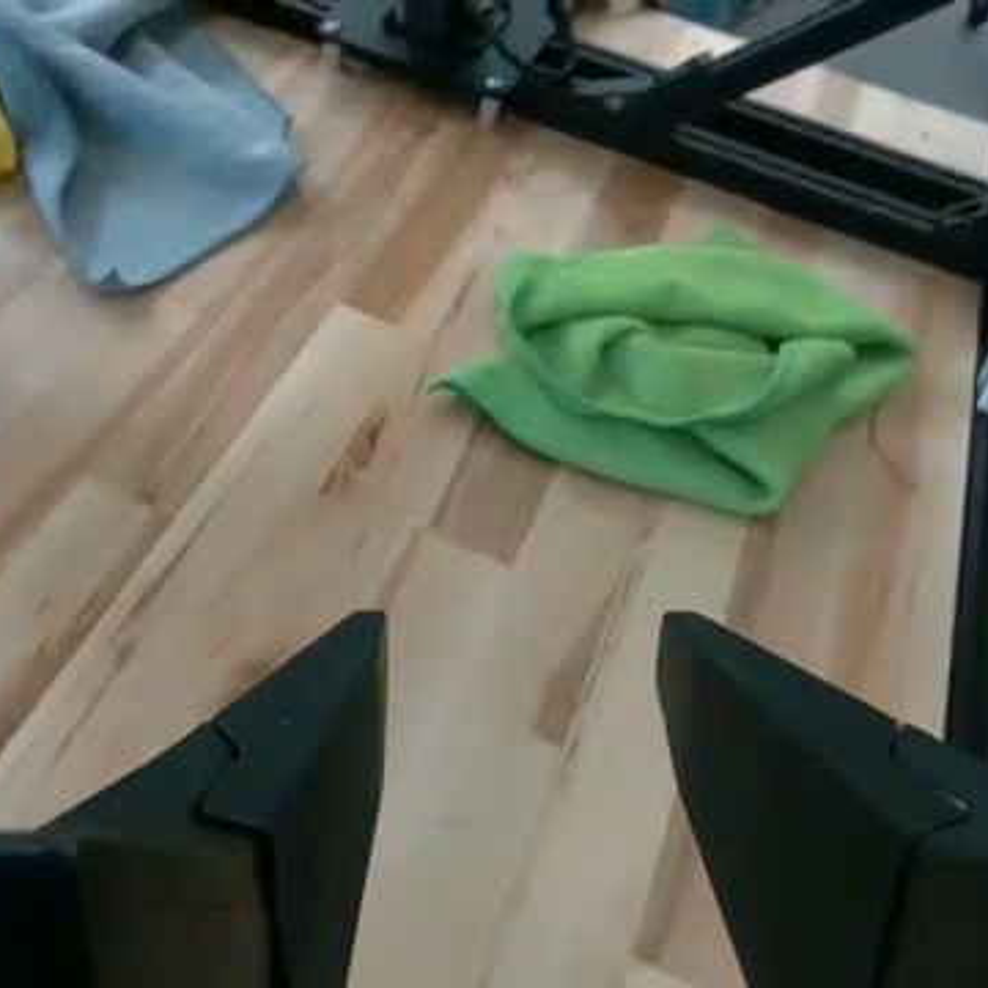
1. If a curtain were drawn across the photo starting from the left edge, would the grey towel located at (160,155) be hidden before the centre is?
yes
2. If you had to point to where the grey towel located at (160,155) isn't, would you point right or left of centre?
right
